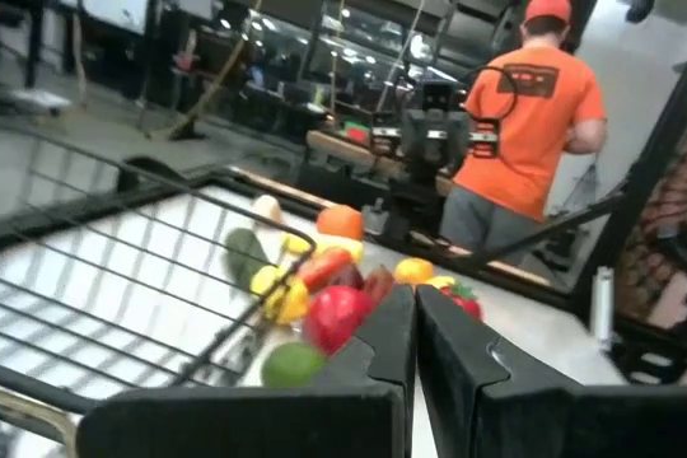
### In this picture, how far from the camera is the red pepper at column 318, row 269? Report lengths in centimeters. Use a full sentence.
The red pepper at column 318, row 269 has a depth from the camera of 50.3 cm.

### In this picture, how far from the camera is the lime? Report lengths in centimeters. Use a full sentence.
The lime has a depth from the camera of 31.2 cm.

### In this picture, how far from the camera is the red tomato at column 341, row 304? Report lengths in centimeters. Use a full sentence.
The red tomato at column 341, row 304 has a depth from the camera of 37.6 cm.

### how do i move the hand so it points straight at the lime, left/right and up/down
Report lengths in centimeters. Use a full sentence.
You point straight at the lime after moving 7.0 cm left and 14.2 cm down.

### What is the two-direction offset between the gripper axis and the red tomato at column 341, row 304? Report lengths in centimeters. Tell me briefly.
The gripper should go 4.2 cm left and 13.4 cm down.

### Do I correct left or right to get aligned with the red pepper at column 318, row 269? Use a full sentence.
The side of the gripper that the red pepper at column 318, row 269 is on is the left.

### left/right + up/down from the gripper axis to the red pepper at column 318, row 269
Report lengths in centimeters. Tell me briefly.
You'd move 8.1 cm left and 15.8 cm down.

